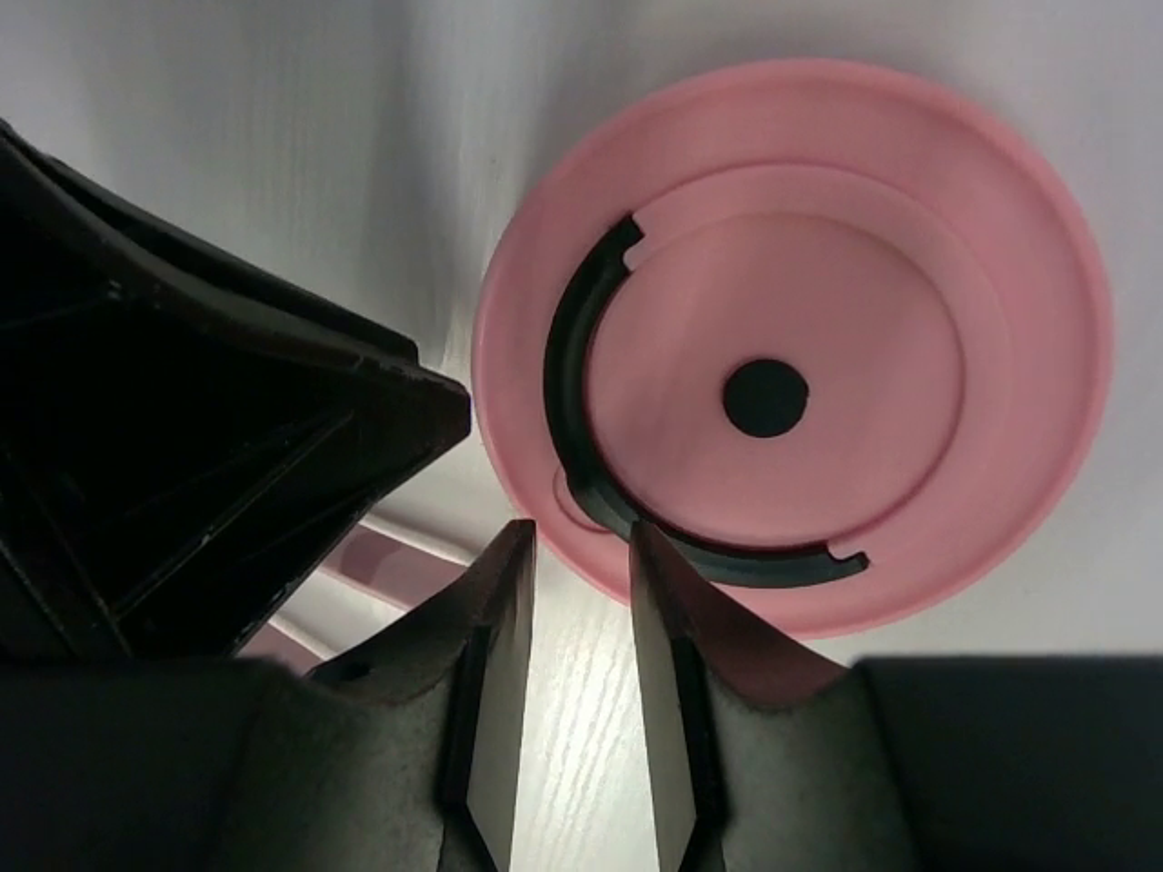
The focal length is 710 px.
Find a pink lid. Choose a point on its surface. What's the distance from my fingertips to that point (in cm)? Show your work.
Where the fingertips would meet: pixel (580, 536), depth ≈ 14.9 cm
Pink lid: pixel (849, 346), depth ≈ 14.3 cm
Ahead = object depth - fingertip depth = 14.3 - 14.9 = -0.6 cm
Right of the fingertips ≈ 5.4 cm
Down from the fingertips ≈ -3.9 cm
Straight-line distance = √(ahead² + right² + down²) = √((-0.6)² + 5.4² + (-3.9)²) = 6.7 cm
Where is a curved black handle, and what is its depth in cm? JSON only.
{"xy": [809, 564], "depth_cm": 16.0}
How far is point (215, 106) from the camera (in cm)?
15.4
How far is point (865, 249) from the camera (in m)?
0.135
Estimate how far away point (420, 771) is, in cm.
5.2
